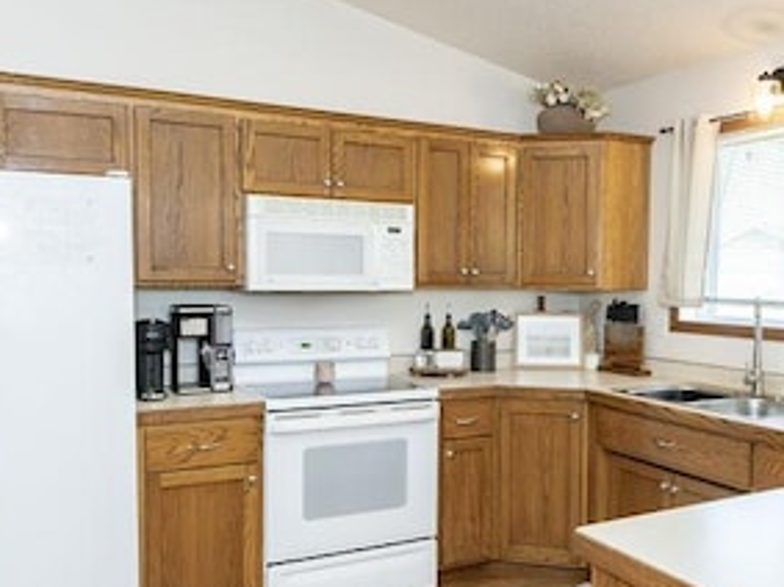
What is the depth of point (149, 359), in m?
3.258
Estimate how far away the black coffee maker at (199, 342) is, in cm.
343.6
